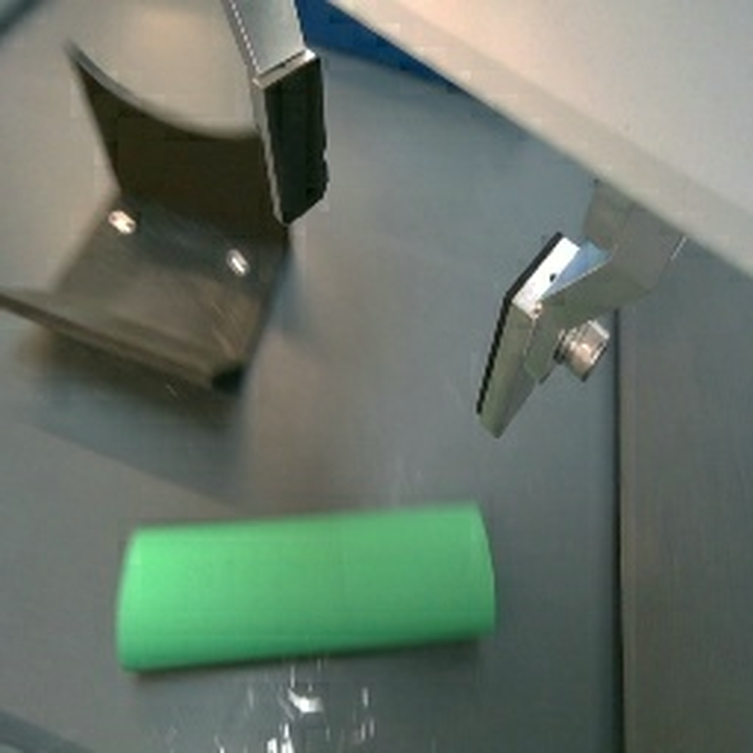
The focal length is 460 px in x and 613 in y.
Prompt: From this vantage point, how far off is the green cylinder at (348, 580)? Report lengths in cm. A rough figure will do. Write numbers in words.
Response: nineteen centimetres

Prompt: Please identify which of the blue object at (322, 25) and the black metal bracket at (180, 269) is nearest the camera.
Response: the black metal bracket

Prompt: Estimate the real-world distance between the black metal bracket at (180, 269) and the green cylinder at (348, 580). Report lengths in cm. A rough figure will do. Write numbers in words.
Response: eighteen centimetres

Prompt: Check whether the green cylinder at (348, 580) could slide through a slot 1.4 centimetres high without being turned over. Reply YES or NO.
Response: NO

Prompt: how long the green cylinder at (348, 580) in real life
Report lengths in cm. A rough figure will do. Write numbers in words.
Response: fifteen centimetres

